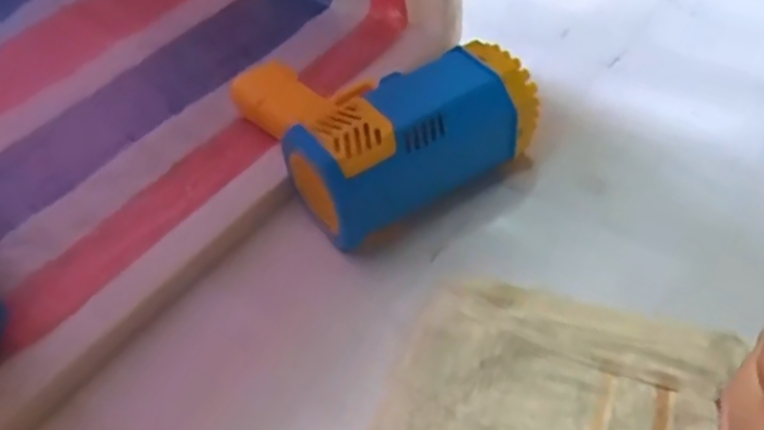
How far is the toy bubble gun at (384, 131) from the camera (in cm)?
47.2
